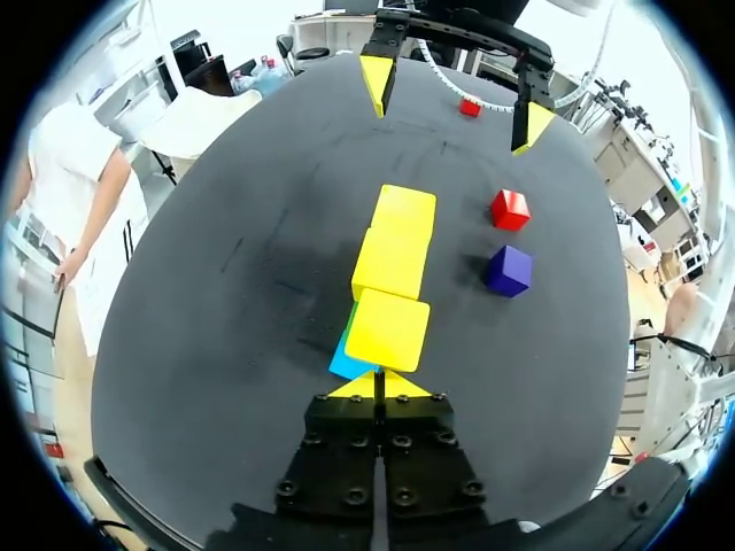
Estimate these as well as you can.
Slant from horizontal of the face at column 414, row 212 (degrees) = 1
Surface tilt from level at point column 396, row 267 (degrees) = 1
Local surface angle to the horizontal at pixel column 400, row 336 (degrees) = 0
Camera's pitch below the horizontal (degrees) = 68
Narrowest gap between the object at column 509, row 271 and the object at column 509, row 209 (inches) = 1.6
